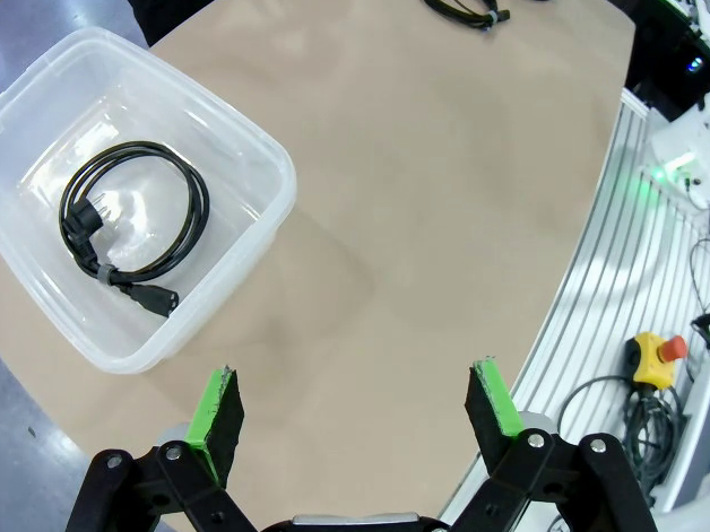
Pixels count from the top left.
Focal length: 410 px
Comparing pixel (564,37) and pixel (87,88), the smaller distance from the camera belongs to pixel (87,88).
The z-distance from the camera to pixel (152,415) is 12.8in.
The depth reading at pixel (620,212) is 25.8in.
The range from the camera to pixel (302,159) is 16.7in.
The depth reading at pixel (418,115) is 18.3in.
